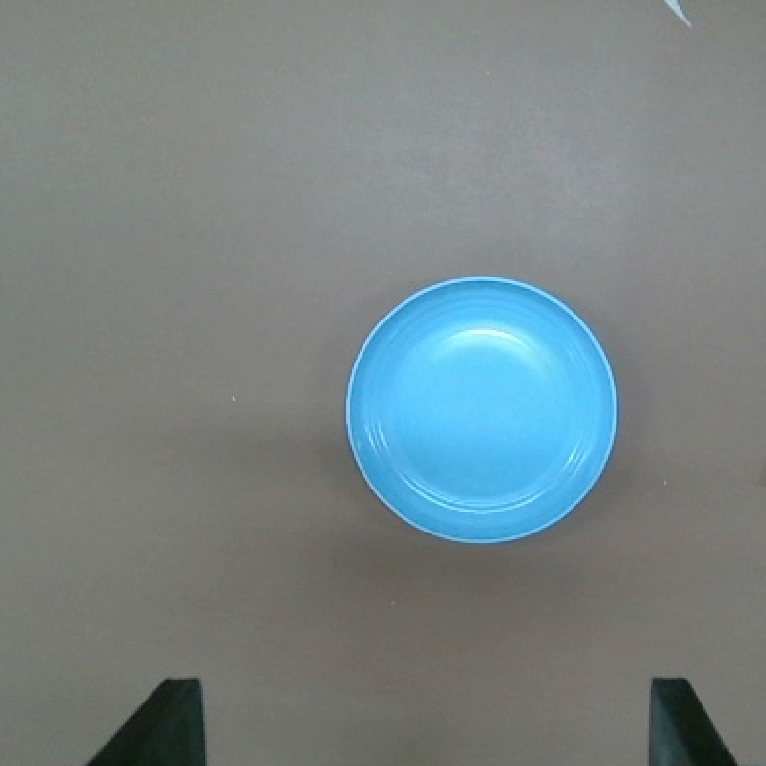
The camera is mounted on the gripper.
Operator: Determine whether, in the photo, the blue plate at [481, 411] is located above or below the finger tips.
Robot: Above
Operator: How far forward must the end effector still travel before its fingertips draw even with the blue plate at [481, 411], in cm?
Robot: 41.0 centimetres
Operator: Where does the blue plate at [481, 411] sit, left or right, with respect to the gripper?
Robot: Right
